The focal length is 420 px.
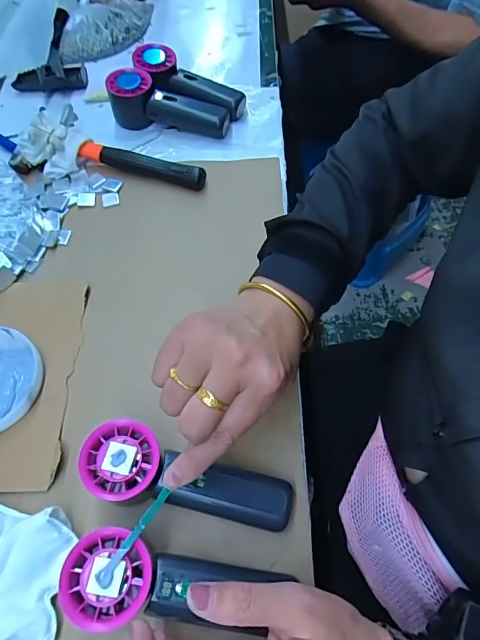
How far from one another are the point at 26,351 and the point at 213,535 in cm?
23.6

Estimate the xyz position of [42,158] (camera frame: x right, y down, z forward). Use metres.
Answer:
(-0.238, -0.195, 0.508)

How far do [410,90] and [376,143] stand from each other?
51mm

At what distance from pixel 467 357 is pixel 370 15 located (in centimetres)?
73.9

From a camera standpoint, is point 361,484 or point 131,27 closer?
point 361,484

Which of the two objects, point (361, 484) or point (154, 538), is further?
point (361, 484)

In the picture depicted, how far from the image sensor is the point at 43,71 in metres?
0.595

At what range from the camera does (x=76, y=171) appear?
520 mm

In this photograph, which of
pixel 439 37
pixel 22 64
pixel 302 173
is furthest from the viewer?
pixel 302 173

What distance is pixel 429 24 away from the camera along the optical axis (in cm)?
70.0

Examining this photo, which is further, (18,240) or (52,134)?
(52,134)

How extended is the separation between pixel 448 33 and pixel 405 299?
27.76 inches

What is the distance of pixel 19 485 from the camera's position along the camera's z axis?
34.8cm

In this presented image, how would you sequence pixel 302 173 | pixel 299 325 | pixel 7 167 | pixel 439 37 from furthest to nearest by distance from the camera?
1. pixel 302 173
2. pixel 439 37
3. pixel 7 167
4. pixel 299 325

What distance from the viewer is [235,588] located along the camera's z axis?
0.244m

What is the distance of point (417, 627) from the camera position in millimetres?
342

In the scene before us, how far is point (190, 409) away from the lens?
25.6 cm

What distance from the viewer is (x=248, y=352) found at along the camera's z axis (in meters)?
0.256

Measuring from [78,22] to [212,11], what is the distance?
224 mm

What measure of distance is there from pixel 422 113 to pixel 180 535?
373 millimetres

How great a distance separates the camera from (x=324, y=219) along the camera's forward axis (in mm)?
328

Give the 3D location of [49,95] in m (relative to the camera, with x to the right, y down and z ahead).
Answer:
(-0.272, -0.322, 0.606)

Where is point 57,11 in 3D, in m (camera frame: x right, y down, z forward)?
(-0.291, -0.492, 0.675)
